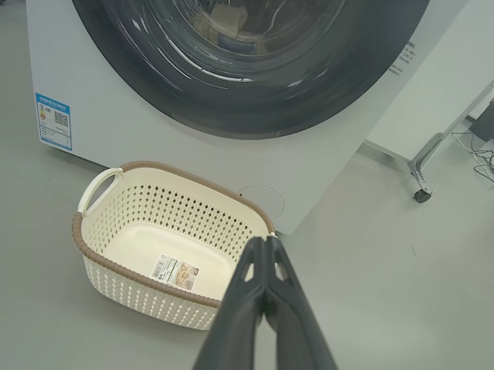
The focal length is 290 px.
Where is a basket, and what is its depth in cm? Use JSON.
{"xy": [163, 231], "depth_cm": 58.6}
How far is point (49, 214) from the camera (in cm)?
52.7
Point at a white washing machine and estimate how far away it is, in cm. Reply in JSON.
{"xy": [232, 87], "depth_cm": 45.9}
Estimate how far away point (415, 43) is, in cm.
40.6
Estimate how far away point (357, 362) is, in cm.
57.5
